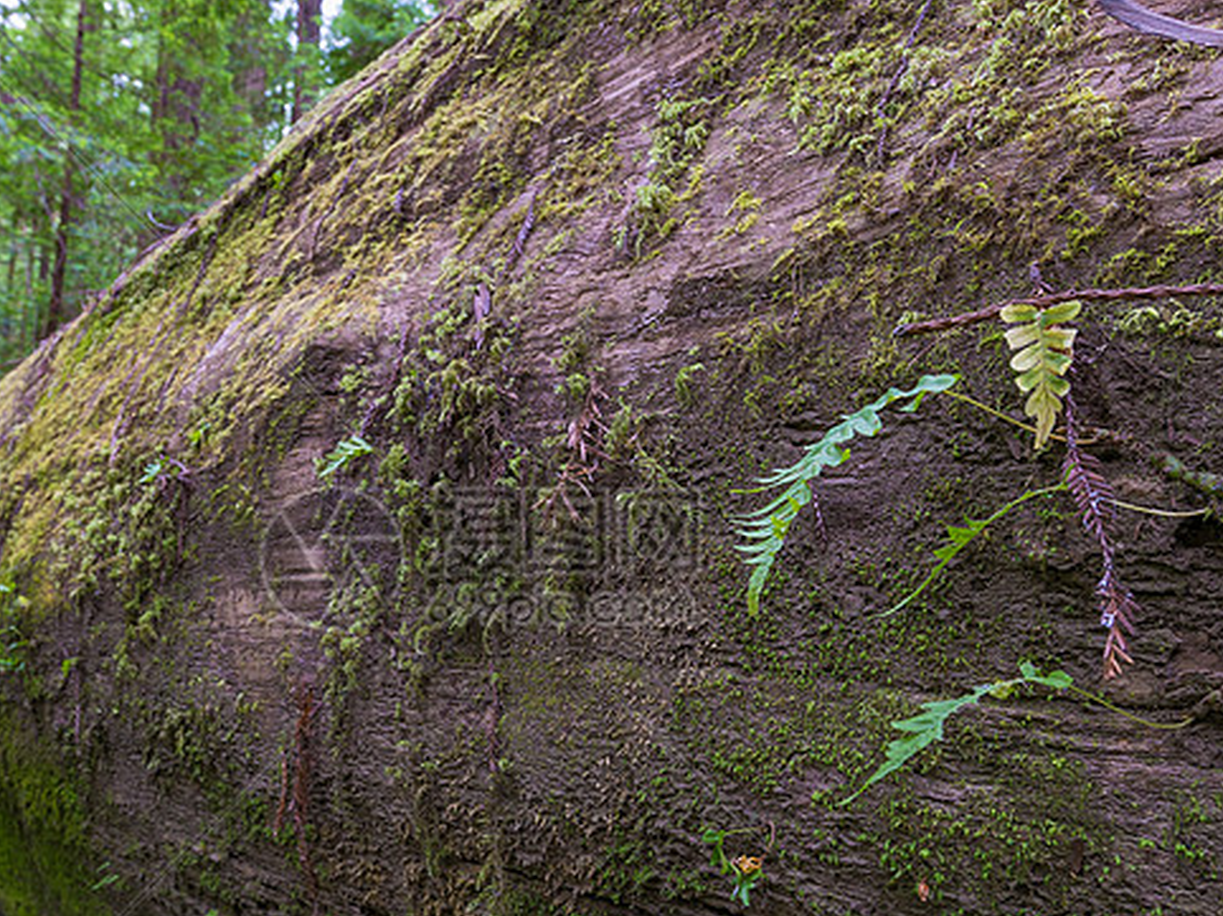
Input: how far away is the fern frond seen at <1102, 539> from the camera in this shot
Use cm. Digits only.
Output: 71.0
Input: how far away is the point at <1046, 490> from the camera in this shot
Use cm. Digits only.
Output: 74.0
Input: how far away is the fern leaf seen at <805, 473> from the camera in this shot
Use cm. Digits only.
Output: 77.7
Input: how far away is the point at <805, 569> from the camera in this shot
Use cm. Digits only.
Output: 84.7
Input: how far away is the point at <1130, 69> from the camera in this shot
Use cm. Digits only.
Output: 75.4
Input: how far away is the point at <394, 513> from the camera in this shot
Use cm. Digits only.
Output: 113.6
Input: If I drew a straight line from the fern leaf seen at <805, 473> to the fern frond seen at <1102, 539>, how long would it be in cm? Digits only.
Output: 19.3
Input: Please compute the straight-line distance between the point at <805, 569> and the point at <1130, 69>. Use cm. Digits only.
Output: 41.3
